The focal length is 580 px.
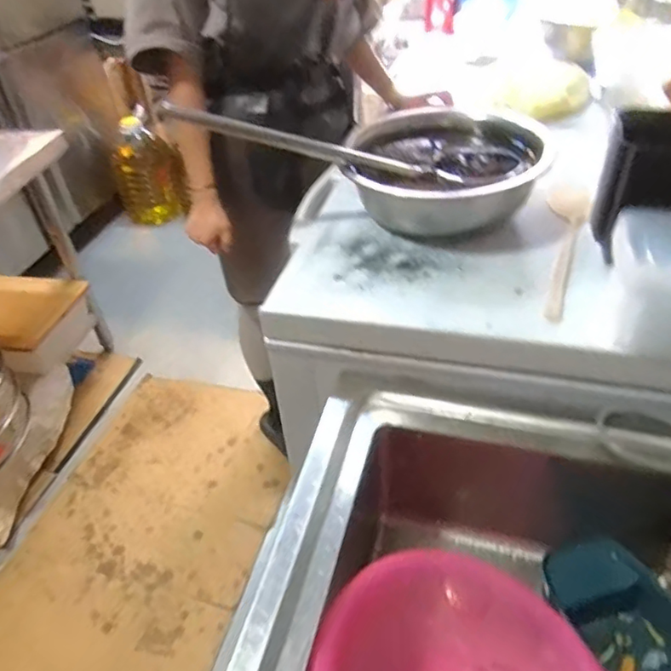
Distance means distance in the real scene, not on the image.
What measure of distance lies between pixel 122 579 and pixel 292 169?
1.022 meters

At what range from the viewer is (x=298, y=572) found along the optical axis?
59.5cm

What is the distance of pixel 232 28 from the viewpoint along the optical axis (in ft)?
3.237

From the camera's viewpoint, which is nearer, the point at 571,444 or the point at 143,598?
the point at 571,444

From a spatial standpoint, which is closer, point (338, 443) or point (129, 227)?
point (338, 443)

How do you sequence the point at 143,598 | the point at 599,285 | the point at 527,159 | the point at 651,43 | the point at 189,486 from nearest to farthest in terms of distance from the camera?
the point at 599,285 < the point at 527,159 < the point at 651,43 < the point at 143,598 < the point at 189,486

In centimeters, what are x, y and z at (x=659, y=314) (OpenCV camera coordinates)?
(36.6, -2.4, 64.9)

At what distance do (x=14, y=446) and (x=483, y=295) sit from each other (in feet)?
4.120

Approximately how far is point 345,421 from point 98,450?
1.180m

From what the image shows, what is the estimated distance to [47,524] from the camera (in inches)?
59.54

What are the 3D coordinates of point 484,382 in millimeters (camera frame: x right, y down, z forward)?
(187, 59, 721)

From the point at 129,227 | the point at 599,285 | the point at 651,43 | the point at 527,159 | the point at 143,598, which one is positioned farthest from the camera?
the point at 129,227

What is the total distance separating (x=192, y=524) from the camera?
1.476 m

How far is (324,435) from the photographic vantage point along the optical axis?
71.9cm

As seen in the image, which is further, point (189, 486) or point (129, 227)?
point (129, 227)

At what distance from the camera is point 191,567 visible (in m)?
1.391

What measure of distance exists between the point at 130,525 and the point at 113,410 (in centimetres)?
44.2

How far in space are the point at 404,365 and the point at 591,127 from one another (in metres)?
0.737

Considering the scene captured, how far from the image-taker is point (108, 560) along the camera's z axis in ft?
4.615

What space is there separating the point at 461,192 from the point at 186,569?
109.4 cm

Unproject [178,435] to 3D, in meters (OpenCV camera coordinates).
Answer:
(-0.458, 0.291, 1.688)

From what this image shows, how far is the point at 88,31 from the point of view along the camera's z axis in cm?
233.9

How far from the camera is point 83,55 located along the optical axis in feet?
7.868
